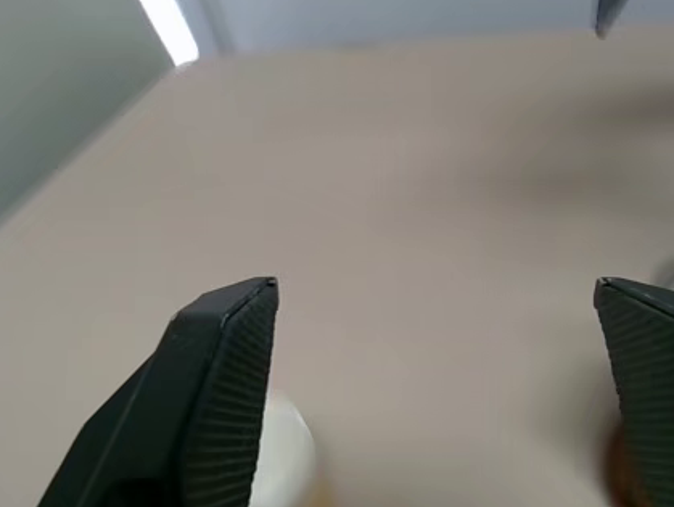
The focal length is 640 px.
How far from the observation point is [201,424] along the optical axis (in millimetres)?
67

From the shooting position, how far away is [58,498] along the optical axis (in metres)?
0.062

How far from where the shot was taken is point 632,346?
0.089 meters

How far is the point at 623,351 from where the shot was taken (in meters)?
0.094

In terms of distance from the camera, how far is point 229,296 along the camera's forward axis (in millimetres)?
90

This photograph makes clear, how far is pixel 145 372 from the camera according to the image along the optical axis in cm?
7.1

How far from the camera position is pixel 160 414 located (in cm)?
6.6

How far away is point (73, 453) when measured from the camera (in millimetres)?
65
